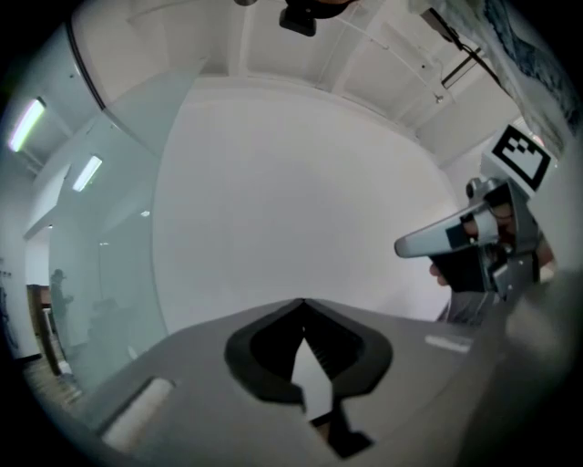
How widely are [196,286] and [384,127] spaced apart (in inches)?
96.94

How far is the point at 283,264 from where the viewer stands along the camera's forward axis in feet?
2.039

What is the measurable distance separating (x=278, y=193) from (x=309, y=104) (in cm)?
109.5

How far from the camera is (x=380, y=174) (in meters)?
1.022

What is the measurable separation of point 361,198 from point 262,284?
2.662ft

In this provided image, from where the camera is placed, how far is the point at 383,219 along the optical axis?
0.906 meters

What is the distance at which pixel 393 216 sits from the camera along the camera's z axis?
0.950 meters

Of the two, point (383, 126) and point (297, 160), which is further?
point (383, 126)

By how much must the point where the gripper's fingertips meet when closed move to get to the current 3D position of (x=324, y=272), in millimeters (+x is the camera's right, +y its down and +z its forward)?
(140, 153, 565)

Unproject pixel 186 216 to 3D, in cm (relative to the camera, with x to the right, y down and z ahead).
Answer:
(-49.9, -6.9, 52.8)

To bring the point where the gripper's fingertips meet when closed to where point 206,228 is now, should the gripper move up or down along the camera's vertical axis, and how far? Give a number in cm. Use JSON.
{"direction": "up", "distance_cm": 6.8}

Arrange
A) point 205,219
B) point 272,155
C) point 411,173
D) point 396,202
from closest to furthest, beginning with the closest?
point 205,219 → point 272,155 → point 396,202 → point 411,173

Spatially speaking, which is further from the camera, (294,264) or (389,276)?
(389,276)

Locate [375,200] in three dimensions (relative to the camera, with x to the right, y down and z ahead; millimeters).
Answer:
(595, -235, 924)

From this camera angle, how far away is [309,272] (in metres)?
0.649

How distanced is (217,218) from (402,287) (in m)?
1.268

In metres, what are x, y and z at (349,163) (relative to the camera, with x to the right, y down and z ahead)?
(0.402, -0.512, 0.932)

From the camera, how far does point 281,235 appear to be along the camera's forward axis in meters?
0.648

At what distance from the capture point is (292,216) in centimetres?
69.1

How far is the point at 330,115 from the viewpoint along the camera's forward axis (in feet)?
3.464

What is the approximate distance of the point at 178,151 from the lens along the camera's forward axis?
577mm

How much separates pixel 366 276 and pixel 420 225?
0.920 meters

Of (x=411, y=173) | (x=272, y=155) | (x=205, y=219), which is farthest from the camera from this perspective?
(x=411, y=173)

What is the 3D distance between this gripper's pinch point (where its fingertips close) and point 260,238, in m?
0.533

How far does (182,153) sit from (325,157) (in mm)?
895

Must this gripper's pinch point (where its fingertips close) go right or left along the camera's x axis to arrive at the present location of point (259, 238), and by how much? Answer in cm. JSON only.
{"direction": "left", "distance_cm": 17.5}

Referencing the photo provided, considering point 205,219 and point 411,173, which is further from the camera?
point 411,173
